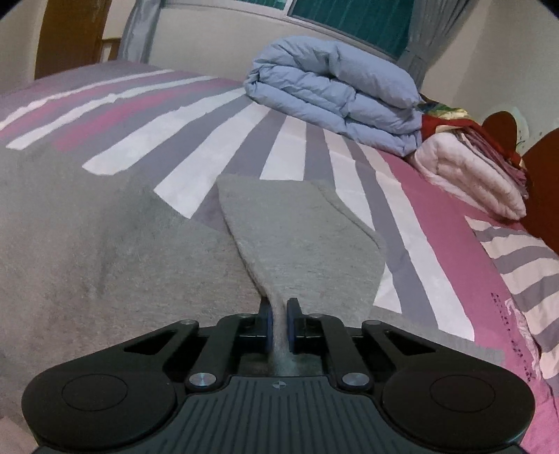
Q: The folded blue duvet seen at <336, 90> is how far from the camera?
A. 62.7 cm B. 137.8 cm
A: A.
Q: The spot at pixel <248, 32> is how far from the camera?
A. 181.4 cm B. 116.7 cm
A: B.
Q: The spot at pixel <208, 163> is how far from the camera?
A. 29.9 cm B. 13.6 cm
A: A.
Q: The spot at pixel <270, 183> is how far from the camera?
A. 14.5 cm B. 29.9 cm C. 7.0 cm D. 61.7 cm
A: B.
